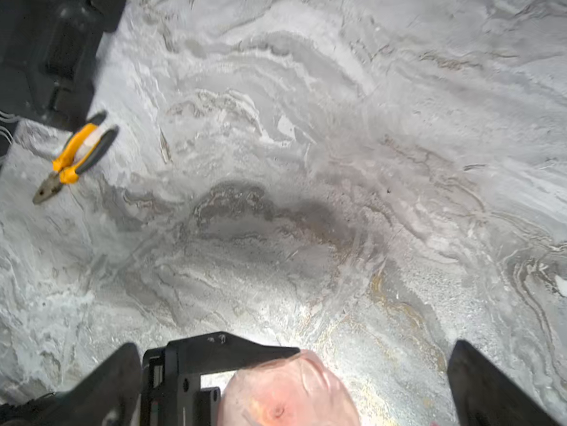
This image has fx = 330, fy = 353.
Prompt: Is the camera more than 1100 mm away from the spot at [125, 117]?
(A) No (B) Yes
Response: (A)

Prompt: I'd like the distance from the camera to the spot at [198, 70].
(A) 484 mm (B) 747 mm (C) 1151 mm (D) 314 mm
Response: (A)

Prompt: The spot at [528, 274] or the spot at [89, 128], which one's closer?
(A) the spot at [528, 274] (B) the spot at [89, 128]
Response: (A)

